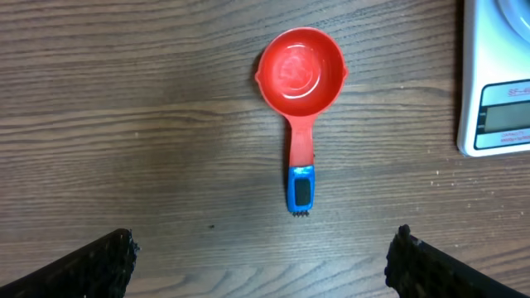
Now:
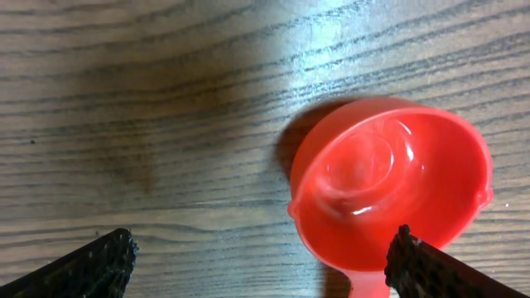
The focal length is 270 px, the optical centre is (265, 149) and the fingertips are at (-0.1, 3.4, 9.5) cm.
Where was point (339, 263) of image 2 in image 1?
[284, 112]
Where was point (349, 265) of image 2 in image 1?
[290, 113]
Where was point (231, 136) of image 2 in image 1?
[229, 60]
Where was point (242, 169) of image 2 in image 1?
[236, 78]
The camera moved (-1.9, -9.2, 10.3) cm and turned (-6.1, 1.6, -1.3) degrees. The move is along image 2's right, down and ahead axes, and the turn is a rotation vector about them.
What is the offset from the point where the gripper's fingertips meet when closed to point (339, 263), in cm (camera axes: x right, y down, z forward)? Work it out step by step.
In image 1: (284, 112)
Lens distortion: small
With the camera's turn undone = (284, 112) rotated by (6.1, -1.6, 1.3) degrees = (278, 83)
Shift in y = 83 - 263 = -180 px
Pixels from centre = 83 - 149 = -66 px
Depth = (focal length · move down - pixels from centre · move ahead) / shift = (270 · (-9.2) - (-66) · 10.3) / (-180) = (-2484 - (-679.8)) / (-180) = -1804.2 / (-180) = 10.0 cm
Right of the camera = (x - centre x) · depth / focal length = (339 - 265) · 10.0 / 270 = 2.7 cm
Down from the camera = (y - centre y) · depth / focal length = (263 - 149) · 10.0 / 270 = 4.2 cm
Offset = (right, down, depth) - fingertips = (2.7, 4.2, 10.0) - (-0.1, 3.4, 9.5) = (2.8, 0.8, 0.5) cm
Would the fingertips close on that exact spot? maybe
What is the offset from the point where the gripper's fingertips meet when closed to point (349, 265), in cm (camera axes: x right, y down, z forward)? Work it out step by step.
In image 1: (290, 113)
Lens distortion: small
With the camera's turn undone = (290, 113) rotated by (6.1, -1.6, 1.3) degrees = (284, 84)
Shift in y = 84 - 265 = -181 px
Pixels from centre = 84 - 149 = -65 px
Depth = (focal length · move down - pixels from centre · move ahead) / shift = (270 · (-9.2) - (-65) · 10.3) / (-181) = (-2484 - (-669.5)) / (-181) = -1814.5 / (-181) = 10.0 cm
Right of the camera = (x - centre x) · depth / focal length = (349 - 265) · 10.0 / 270 = 3.1 cm
Down from the camera = (y - centre y) · depth / focal length = (265 - 149) · 10.0 / 270 = 4.3 cm
Offset = (right, down, depth) - fingertips = (3.1, 4.3, 10.0) - (-0.1, 3.4, 9.5) = (3.2, 0.9, 0.5) cm
Would the fingertips close on that exact spot? maybe
